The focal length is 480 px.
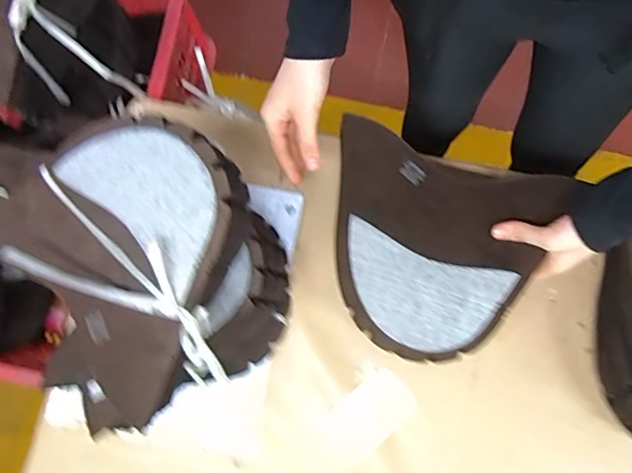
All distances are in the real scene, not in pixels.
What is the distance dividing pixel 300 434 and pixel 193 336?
20.1 cm

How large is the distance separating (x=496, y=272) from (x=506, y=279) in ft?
0.035

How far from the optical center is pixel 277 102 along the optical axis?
46.0cm

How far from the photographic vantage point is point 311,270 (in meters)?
0.541

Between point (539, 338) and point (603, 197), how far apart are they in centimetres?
18.1

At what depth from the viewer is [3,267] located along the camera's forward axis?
630 millimetres

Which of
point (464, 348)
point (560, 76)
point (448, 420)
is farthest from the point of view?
point (560, 76)

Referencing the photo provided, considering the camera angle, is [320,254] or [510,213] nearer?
[510,213]

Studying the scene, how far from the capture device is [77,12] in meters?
0.532

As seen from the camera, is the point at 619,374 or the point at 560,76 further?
the point at 560,76

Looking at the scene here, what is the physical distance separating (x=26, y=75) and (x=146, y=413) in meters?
0.368

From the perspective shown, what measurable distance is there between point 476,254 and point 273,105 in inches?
9.71

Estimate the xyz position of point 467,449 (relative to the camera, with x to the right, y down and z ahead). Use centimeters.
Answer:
(16.4, 23.0, 50.4)

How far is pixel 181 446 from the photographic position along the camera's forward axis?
51.9 cm

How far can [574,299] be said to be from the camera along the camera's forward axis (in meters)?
0.522

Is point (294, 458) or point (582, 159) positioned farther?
point (582, 159)

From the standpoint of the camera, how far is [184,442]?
0.519 m

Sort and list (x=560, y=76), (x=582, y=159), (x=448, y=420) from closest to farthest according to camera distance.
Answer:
(x=448, y=420) < (x=560, y=76) < (x=582, y=159)

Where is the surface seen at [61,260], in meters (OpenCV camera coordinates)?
(-0.221, 0.021, 0.416)

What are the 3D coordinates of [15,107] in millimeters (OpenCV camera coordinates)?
(-311, -134, 503)

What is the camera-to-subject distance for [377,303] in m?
0.453

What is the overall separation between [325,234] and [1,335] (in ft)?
1.561

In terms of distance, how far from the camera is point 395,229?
473 mm
